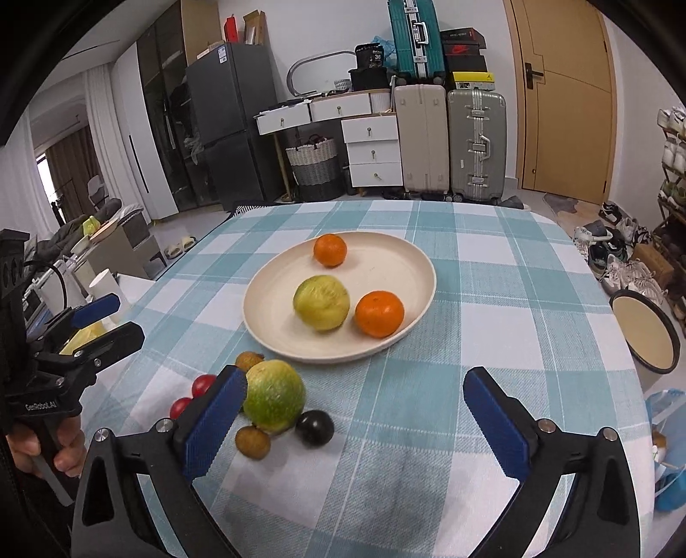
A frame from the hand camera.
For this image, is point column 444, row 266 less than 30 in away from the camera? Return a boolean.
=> True
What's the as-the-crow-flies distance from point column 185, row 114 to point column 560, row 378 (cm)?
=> It comes to 363.7 cm.
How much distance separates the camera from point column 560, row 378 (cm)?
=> Maybe 17.9 cm.
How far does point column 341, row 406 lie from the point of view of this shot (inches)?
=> The depth is 8.0 in.
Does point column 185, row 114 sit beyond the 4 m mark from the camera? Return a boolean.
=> False
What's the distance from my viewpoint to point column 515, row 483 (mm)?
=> That's 126 mm.
